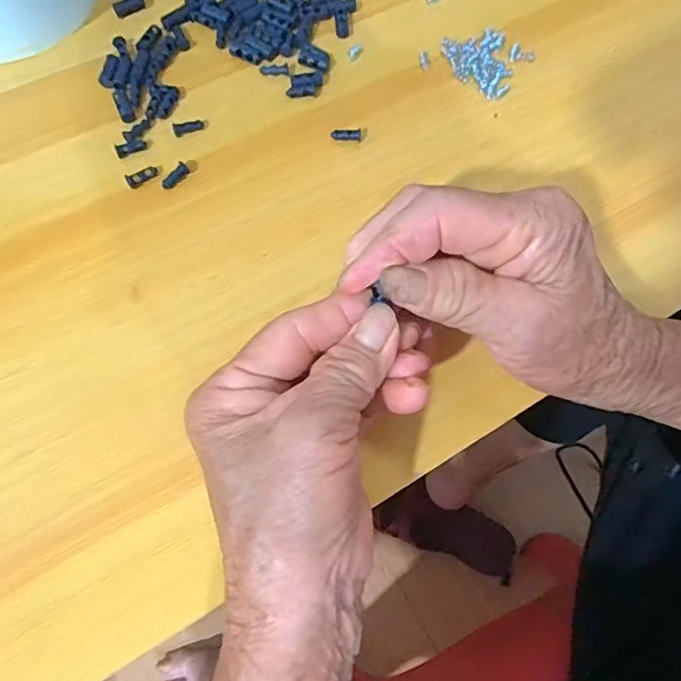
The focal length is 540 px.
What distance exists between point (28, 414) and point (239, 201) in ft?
0.47

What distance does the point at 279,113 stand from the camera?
0.30 metres

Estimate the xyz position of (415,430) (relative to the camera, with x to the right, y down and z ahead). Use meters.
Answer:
(0.034, 0.041, 0.244)

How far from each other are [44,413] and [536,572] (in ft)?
2.06

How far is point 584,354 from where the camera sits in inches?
7.84

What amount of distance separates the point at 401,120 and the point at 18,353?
233 mm

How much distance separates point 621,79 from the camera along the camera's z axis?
0.32 metres

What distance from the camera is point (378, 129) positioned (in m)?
0.30

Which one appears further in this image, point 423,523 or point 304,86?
point 423,523

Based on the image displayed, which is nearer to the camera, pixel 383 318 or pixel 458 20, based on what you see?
pixel 383 318

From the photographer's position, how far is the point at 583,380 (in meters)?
0.20

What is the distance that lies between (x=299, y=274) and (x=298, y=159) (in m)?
0.07

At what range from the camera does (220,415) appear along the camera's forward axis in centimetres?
18.8

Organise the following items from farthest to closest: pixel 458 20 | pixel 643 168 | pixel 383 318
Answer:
1. pixel 458 20
2. pixel 643 168
3. pixel 383 318

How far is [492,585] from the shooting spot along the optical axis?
67.9 centimetres

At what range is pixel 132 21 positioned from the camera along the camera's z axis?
317mm

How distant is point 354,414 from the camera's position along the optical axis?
186mm

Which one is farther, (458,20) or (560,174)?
(458,20)

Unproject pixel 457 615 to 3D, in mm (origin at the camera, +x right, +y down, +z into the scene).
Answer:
(146, 342, 673)

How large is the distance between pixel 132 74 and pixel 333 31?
12.0cm

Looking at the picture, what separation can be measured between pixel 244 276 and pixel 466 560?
556 mm

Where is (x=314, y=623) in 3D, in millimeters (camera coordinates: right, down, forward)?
(-8, 87, 167)

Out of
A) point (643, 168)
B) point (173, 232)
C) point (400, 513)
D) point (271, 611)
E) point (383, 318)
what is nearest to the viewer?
point (271, 611)
